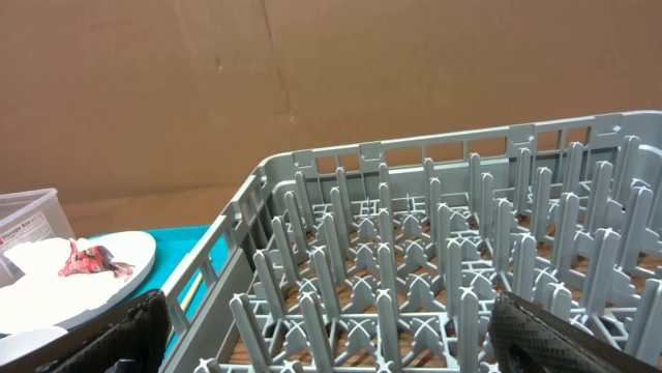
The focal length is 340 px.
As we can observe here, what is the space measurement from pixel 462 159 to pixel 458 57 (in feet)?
0.61

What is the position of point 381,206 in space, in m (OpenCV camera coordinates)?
(0.066, 0.027, 0.420)

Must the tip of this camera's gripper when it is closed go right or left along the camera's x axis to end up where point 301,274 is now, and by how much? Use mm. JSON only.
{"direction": "left", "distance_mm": 29}

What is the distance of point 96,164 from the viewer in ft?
2.34

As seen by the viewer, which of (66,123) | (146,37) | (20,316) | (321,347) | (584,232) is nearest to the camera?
(321,347)

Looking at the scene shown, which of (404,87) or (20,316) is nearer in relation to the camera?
(20,316)

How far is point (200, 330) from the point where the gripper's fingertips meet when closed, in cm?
22.1

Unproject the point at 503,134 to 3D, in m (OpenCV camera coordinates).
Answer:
(0.220, -0.064, 0.419)

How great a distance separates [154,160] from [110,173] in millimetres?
122

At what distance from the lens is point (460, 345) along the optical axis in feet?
0.75

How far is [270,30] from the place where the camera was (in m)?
0.54

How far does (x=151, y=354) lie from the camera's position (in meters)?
0.09

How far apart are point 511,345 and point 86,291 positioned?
0.50 metres

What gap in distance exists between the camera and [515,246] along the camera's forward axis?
262 millimetres

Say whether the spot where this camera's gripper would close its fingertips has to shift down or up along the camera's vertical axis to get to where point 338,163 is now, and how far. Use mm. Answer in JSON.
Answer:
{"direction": "up", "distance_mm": 65}

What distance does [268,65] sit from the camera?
1.864ft

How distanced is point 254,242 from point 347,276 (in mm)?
125

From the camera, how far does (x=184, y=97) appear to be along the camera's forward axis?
615 millimetres

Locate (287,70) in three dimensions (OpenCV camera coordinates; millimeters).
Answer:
(-69, -193, 568)

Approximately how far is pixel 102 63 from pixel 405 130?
22.15 inches

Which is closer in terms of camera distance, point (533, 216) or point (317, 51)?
point (533, 216)

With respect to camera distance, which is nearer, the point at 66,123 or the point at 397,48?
the point at 397,48

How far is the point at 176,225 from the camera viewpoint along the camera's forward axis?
1.870 ft

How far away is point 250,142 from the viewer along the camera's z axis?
25.04 inches

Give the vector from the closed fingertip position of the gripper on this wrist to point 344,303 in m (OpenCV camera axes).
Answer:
(0.017, 0.081, 0.236)

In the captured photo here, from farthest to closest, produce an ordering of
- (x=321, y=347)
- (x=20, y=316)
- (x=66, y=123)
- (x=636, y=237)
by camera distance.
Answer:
(x=66, y=123) > (x=20, y=316) > (x=636, y=237) > (x=321, y=347)

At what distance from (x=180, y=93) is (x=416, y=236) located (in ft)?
1.60
